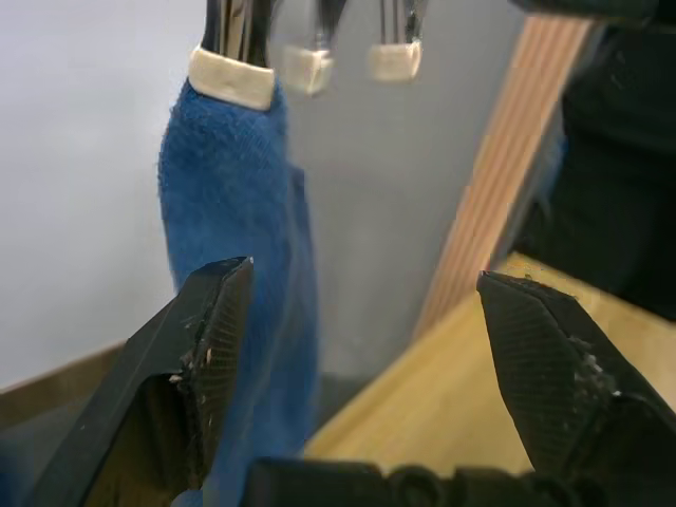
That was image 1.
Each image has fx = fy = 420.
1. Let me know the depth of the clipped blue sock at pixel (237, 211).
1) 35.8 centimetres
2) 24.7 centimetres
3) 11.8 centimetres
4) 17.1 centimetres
3
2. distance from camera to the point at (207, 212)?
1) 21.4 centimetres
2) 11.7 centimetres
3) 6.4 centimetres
2
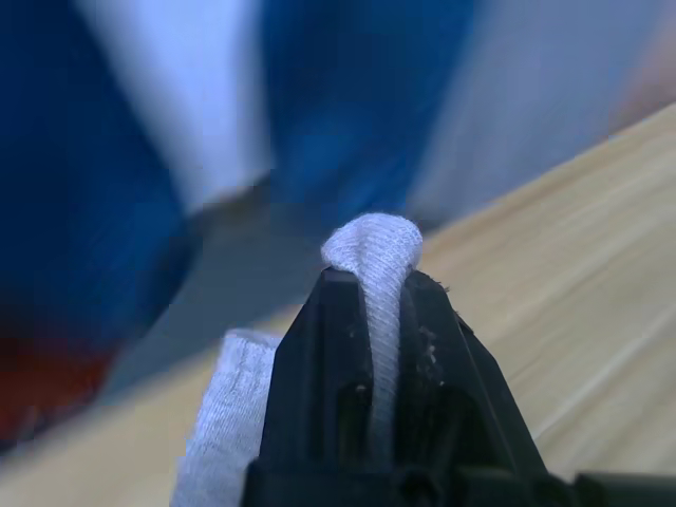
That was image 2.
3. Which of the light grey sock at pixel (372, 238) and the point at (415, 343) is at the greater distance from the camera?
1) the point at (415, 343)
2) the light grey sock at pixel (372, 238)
2
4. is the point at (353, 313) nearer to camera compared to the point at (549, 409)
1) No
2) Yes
2
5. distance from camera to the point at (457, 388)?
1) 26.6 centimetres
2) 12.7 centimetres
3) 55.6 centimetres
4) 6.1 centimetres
4
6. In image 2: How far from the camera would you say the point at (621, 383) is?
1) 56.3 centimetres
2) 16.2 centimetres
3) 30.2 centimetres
2
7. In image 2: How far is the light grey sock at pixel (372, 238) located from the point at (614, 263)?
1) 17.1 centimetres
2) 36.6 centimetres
1
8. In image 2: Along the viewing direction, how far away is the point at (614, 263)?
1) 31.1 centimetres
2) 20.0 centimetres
2
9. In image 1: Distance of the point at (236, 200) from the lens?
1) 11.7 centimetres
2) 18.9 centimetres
1
